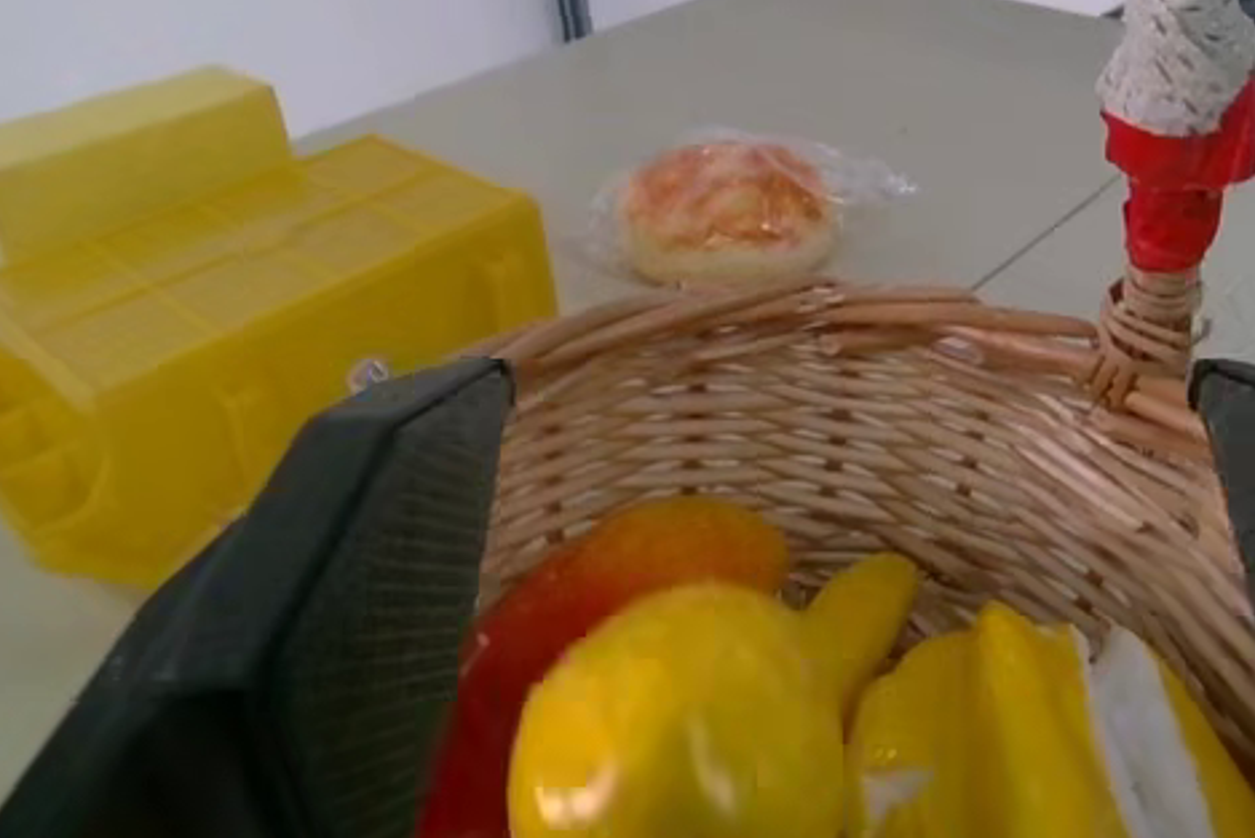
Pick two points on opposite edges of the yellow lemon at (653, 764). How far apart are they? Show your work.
Real span ≈ 5.4 cm
Endpoints: (511, 757), (842, 775)
Apparent span = √((842 − 511)² + (775 − 757)²) = 331 px
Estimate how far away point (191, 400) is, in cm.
28.2
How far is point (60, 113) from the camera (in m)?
0.37
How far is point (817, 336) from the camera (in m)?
0.23
